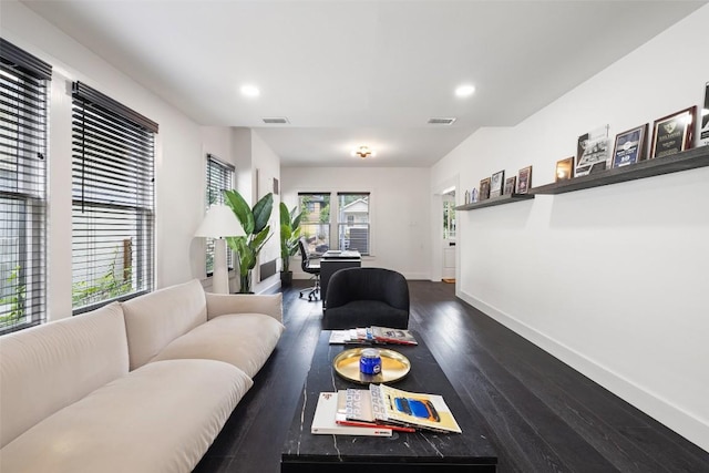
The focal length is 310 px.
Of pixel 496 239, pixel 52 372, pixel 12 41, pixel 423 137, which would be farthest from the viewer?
pixel 423 137

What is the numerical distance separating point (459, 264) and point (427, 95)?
3.45 m

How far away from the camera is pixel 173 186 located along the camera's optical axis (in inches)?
124

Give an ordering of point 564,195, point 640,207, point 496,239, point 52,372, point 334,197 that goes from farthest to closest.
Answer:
point 334,197 → point 496,239 → point 564,195 → point 640,207 → point 52,372

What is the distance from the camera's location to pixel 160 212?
2.94 m

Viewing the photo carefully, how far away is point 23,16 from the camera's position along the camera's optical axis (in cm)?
177

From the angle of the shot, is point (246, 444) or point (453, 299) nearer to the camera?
point (246, 444)

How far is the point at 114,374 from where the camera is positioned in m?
1.70

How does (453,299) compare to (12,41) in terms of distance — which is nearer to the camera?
(12,41)

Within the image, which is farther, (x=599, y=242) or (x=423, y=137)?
(x=423, y=137)

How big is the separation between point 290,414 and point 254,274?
312 cm

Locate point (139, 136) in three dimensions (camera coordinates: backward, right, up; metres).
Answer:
(-2.74, -1.89, 0.87)

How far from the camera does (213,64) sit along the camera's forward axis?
232 cm

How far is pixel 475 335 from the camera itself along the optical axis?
3.58 metres

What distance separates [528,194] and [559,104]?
88 cm

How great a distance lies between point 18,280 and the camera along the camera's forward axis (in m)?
1.77

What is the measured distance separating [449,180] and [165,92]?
4898 mm

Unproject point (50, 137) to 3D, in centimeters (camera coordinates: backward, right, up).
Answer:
(-191, -186, 60)

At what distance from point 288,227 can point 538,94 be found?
4682 mm

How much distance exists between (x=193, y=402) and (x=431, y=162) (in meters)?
6.50

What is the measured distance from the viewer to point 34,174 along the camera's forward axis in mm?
1848

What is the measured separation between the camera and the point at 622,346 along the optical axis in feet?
7.52

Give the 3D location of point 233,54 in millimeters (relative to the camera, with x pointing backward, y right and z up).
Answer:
(-2195, -853, 1277)
